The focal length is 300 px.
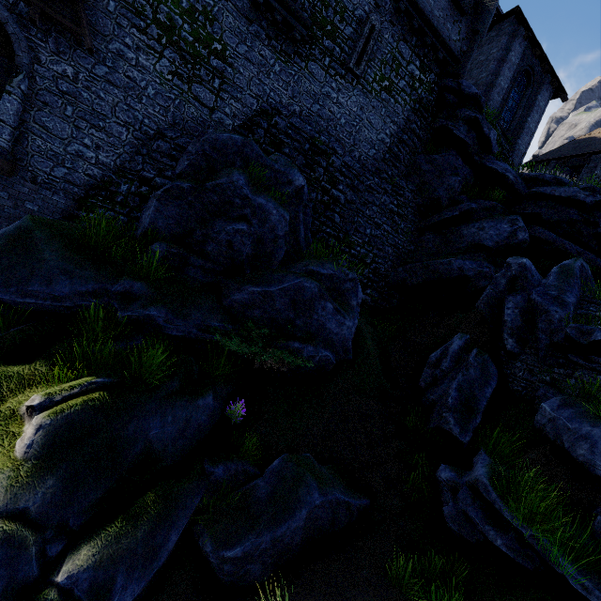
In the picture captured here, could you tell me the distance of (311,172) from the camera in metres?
13.1

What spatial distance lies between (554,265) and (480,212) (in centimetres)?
475

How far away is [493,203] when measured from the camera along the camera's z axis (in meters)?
15.6

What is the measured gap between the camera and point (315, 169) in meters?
13.1

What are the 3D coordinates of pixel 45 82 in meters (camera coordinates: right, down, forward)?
(-7.79, -6.67, 9.18)

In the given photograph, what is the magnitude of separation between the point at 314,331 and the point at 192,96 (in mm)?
9618

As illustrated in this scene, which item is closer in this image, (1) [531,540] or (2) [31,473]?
(2) [31,473]

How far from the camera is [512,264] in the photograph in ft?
37.3

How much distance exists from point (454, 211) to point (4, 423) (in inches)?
703

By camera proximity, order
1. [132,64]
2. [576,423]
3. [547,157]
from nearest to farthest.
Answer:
1. [576,423]
2. [132,64]
3. [547,157]

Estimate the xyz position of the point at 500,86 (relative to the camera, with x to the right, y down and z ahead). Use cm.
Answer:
(1140, -1221, 1717)

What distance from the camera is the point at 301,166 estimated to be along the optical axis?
12844 millimetres

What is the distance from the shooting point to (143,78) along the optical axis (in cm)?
1020

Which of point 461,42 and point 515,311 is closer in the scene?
point 515,311

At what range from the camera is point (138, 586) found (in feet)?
14.3

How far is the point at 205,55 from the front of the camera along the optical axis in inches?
427

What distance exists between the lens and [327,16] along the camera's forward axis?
12.4 m

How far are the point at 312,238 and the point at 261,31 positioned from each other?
26.3 ft

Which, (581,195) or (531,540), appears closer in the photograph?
(531,540)

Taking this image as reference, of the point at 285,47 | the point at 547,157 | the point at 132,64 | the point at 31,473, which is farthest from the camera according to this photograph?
the point at 547,157

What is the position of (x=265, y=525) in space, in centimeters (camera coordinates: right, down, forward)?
(-61, 393, 525)

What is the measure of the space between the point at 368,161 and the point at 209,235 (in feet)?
32.8

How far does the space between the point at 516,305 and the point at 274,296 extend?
8.65 m
